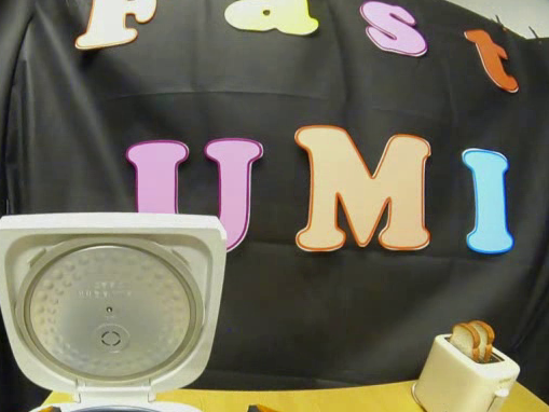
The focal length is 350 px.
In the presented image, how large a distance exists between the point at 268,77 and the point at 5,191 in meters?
0.66

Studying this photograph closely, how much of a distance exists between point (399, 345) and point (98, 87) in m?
1.00

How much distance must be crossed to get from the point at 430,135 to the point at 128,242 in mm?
741

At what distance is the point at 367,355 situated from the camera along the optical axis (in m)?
0.73

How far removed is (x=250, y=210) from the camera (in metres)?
0.71

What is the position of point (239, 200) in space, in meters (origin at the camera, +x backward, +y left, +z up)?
(-0.711, 0.070, 0.014)

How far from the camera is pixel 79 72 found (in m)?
0.71

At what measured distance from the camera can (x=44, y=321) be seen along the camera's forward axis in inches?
10.53

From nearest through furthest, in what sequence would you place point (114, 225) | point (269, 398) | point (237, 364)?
point (114, 225) → point (269, 398) → point (237, 364)

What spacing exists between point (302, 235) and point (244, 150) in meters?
0.23

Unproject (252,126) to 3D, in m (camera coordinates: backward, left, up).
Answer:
(-0.712, 0.036, 0.188)

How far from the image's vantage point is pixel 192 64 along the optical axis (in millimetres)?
721

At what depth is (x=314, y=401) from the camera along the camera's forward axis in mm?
577

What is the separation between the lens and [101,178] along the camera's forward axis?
70.0 cm

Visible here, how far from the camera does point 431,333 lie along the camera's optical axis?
2.433 feet

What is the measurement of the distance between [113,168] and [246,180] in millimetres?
296

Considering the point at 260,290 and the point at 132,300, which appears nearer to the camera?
the point at 132,300

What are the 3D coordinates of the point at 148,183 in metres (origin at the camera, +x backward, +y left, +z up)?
(-0.712, 0.269, 0.059)

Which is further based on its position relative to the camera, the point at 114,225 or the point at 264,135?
the point at 264,135

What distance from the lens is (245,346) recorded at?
708 millimetres

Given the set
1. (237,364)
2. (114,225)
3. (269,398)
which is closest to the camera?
(114,225)

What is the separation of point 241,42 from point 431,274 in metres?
0.73

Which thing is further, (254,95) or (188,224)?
(254,95)
